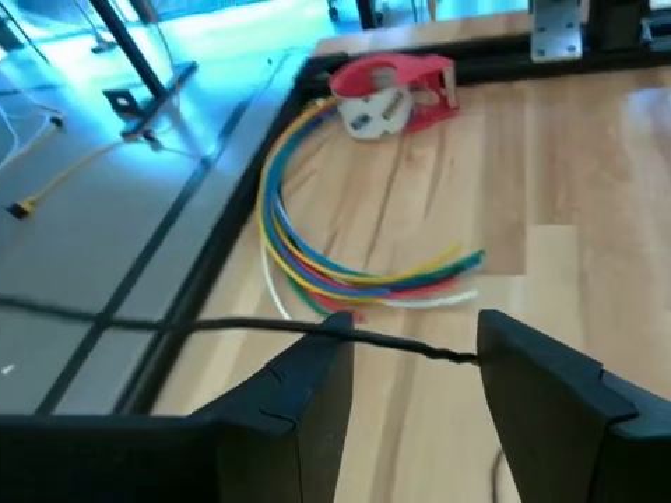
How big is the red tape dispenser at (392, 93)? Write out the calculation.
Real size ≈ 12.2 cm
Endpoints: (340, 102), (454, 83)
Size in the image = √((454 - 340)² + (102 - 83)²) = 116 px
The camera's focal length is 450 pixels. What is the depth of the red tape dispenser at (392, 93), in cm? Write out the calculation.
Depth = focal length · real size / size in the image = 450 · 12.2 / 116 = 47.3 cm
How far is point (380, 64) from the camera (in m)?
0.504
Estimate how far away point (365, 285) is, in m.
0.367
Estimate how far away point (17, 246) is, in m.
2.036
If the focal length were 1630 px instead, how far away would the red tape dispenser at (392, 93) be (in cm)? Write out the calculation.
Depth = focal length · real size / size in the image = 1630 · 12.2 / 116 = 171.4 cm
